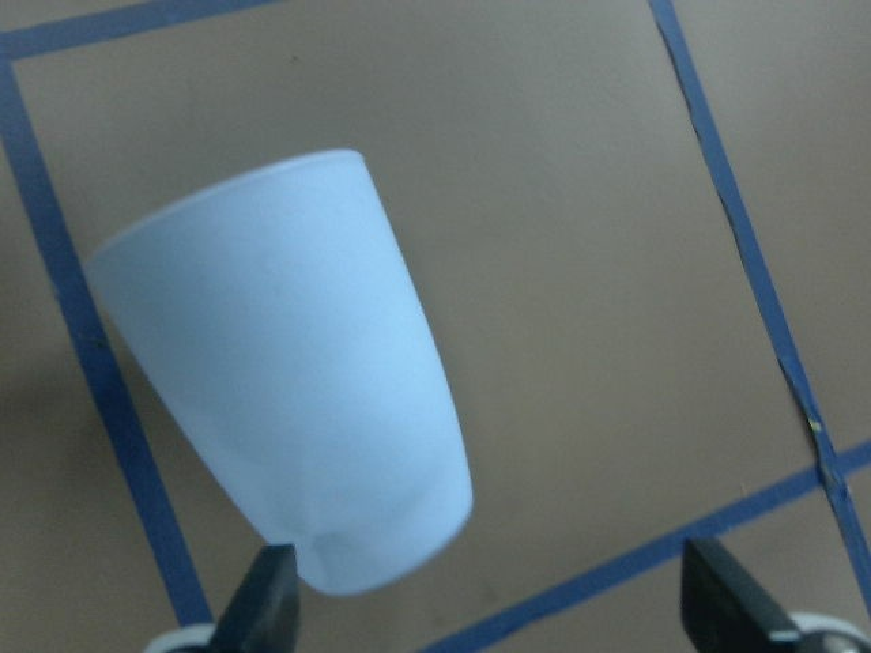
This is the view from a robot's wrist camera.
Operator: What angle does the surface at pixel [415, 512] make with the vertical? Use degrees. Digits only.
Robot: 60
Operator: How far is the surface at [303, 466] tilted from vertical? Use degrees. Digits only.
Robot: 69
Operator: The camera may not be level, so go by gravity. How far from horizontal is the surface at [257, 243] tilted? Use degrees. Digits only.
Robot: 4
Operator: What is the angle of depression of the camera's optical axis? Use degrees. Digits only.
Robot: 76
